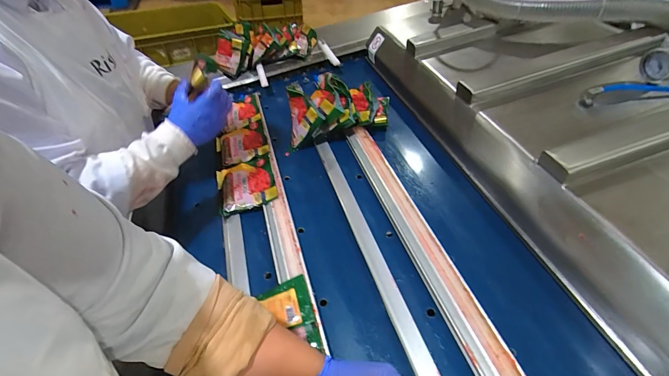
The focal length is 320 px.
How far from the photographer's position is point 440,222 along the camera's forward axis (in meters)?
0.60

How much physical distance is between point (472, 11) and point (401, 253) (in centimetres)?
82.9

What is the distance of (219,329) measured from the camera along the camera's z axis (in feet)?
1.11

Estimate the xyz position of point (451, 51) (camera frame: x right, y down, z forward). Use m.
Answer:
(0.315, -0.370, 0.866)

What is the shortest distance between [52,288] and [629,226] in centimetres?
66.1

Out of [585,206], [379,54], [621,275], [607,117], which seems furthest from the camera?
[379,54]

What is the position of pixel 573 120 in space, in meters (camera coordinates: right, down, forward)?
(0.462, -0.131, 0.620)

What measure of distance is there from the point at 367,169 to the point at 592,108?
0.46 metres

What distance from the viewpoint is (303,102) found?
30.53 inches

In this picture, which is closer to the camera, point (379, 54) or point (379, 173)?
point (379, 173)

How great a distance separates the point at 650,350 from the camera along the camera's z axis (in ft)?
1.34

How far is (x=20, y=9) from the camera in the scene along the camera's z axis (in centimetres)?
46.0

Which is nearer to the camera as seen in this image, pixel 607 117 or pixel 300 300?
pixel 300 300

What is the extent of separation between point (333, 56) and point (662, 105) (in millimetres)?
794

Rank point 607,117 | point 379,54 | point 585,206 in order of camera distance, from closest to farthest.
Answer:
point 585,206
point 607,117
point 379,54

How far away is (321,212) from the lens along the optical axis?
2.236 ft

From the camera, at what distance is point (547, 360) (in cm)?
45.7

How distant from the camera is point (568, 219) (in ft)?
1.64

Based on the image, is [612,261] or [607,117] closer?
[612,261]

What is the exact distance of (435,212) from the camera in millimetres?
630

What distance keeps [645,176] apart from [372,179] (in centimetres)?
44.7

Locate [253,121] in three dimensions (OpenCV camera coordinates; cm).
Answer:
(-22.0, -18.0, 86.9)

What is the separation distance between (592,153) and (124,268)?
0.65 meters
